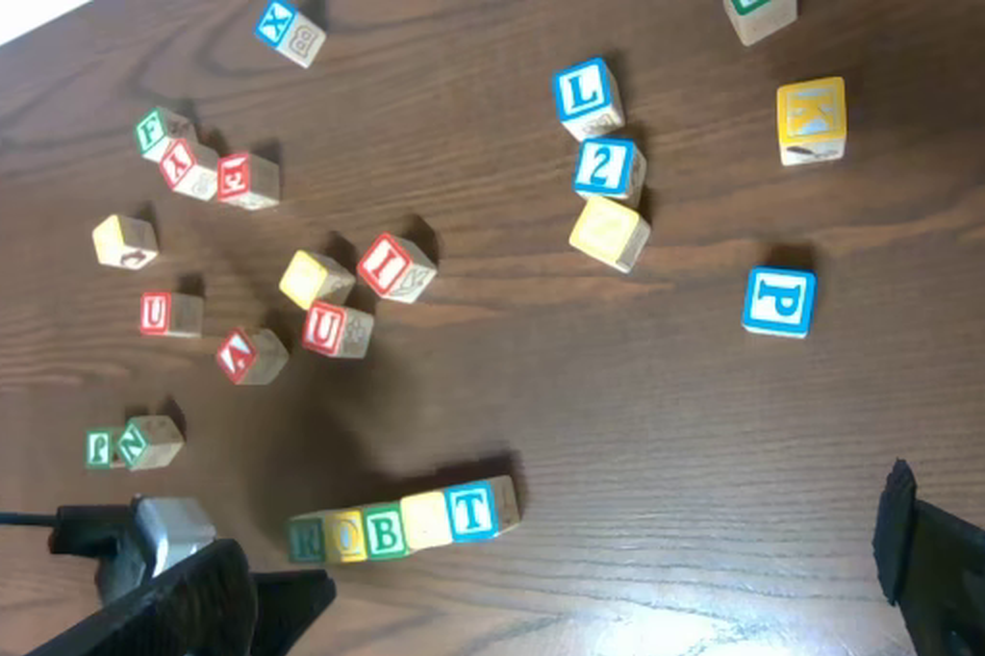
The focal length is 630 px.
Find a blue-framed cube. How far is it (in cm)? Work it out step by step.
Location: (780, 299)
Endpoints: (747, 297), (811, 306)
Apparent size = sqrt((811 - 747)**2 + (306 - 297)**2) = 65 px
Real size ~ 3.0 cm
Distance = focal length * real size / apparent size = 630 * 3.0 / 65 = 29.1 cm
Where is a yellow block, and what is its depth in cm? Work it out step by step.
Location: (426, 510)
Endpoints: (421, 495), (431, 546)
Apparent size = sqrt((431 - 421)**2 + (546 - 495)**2) = 52 px
Real size ~ 3.0 cm
Distance = focal length * real size / apparent size = 630 * 3.0 / 52 = 36.3 cm
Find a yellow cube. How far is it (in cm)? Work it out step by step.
Location: (810, 99)
Endpoints: (808, 81), (815, 160)
Apparent size = sqrt((815 - 808)**2 + (160 - 81)**2) = 79 px
Real size ~ 3.7 cm
Distance = focal length * real size / apparent size = 630 * 3.7 / 79 = 29.5 cm
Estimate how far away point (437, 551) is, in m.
0.391
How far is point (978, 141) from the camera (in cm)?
29.7
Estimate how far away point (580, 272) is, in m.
0.368
